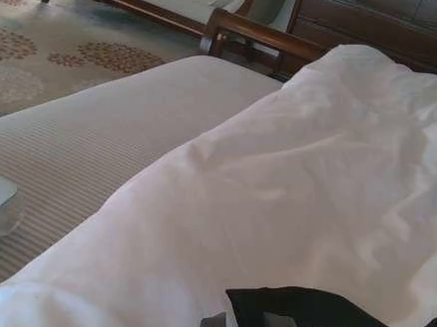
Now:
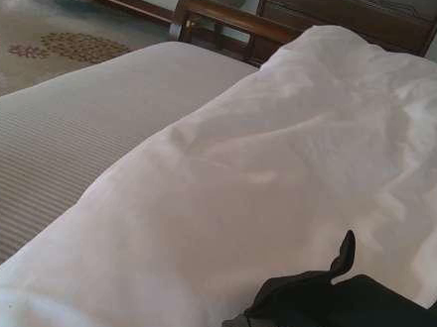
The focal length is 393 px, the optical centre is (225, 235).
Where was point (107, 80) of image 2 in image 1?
[137, 92]
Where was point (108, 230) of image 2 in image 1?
[125, 237]
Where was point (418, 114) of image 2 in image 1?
[436, 136]
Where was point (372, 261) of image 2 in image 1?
[370, 278]
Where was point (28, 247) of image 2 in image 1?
[54, 247]
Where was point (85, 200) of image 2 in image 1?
[107, 209]
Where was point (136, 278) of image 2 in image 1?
[146, 281]
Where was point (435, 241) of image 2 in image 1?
[436, 262]
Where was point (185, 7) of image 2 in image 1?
[215, 23]
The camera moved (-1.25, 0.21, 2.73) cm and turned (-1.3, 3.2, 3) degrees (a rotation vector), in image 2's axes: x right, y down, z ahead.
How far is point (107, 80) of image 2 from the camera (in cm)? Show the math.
In image 1: (137, 92)
Lens distortion: small
Corrected for the turn = (137, 92) rotated by (1.3, -3.2, -3) degrees = (105, 85)
Disparity in y = 85 - 80 = 5 px, too small to triangulate
Depth by eye: about 93.5 cm
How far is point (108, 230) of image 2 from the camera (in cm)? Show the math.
In image 1: (125, 237)
Lens distortion: small
Corrected for the turn = (125, 237) rotated by (1.3, -3.2, -3) degrees = (101, 234)
Disparity in x = 101 - 108 = -7 px, too small to triangulate
Depth by eye: about 22.5 cm
